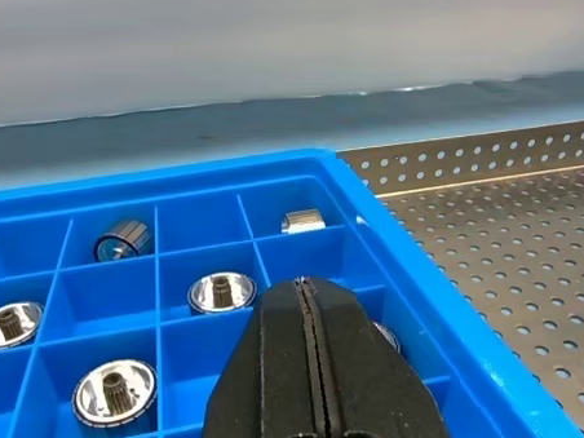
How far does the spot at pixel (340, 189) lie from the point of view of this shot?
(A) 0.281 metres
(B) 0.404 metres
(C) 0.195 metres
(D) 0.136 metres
(A) 0.281 metres
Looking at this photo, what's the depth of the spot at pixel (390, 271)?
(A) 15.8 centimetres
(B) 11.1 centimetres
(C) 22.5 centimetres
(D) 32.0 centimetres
(C) 22.5 centimetres
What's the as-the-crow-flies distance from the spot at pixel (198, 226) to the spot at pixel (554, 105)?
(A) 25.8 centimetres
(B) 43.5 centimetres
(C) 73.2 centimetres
(B) 43.5 centimetres
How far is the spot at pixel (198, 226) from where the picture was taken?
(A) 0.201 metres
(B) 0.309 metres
(B) 0.309 metres
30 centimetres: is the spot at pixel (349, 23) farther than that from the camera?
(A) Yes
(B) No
(A) Yes
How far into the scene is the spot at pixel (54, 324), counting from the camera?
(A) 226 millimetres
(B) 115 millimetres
(A) 226 millimetres
